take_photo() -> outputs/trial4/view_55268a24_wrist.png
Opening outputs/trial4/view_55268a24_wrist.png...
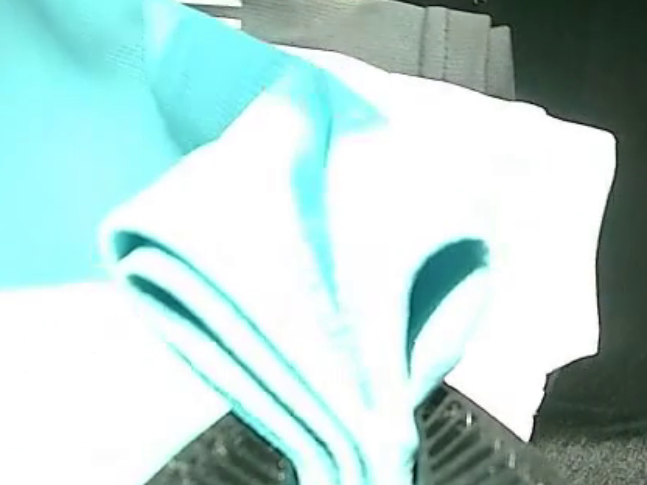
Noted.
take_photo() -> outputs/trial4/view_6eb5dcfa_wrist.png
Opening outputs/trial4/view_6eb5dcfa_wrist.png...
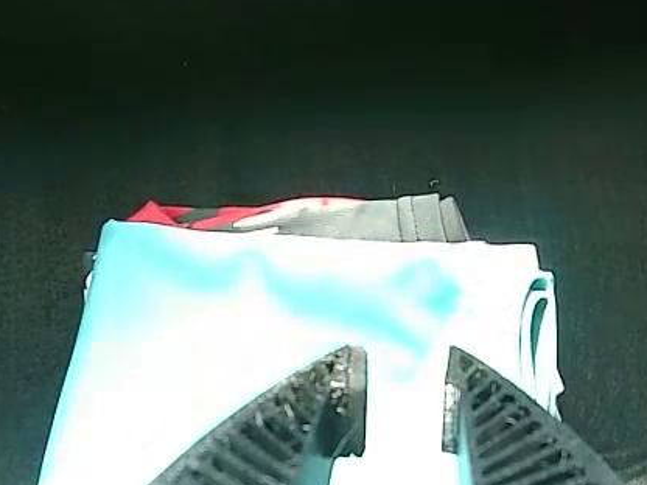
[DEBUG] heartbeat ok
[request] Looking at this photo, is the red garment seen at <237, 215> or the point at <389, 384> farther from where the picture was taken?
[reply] red garment seen at <237, 215>
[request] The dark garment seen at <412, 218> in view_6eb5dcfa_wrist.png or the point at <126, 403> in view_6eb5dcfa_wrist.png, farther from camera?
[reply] dark garment seen at <412, 218> in view_6eb5dcfa_wrist.png
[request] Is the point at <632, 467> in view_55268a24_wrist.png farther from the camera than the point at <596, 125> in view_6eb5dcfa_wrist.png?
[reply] Nope
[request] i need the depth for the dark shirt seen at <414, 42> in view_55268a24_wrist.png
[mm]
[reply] 204
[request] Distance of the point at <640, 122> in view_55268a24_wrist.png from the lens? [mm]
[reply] 274
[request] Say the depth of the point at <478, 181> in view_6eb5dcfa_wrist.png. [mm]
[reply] 365
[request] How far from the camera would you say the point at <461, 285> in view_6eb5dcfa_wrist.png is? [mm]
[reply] 241
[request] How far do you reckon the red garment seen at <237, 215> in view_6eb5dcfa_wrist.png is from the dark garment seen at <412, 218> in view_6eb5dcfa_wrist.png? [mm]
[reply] 80
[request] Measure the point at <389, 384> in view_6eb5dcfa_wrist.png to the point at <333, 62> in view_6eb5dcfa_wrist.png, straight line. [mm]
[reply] 201
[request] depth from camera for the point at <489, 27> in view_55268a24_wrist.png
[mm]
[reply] 206
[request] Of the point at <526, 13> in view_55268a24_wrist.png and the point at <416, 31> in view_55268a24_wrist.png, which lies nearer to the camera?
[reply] point at <416, 31> in view_55268a24_wrist.png
